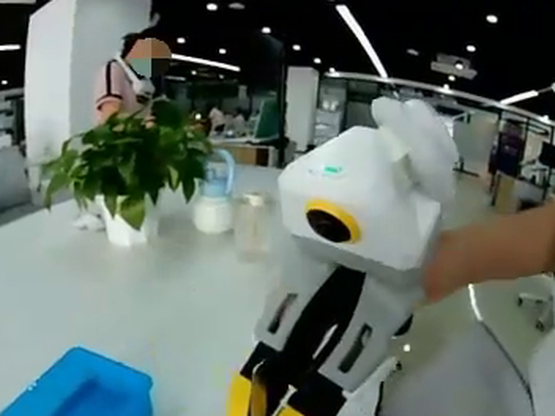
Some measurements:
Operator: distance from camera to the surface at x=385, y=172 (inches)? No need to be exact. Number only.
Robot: 5
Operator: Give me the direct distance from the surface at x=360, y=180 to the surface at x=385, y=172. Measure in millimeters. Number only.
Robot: 11
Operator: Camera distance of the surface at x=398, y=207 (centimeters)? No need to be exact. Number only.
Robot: 13
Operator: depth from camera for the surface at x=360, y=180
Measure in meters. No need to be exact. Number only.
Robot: 0.13
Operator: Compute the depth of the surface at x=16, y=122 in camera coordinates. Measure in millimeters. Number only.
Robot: 4254
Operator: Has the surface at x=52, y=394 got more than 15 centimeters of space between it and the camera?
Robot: Yes.
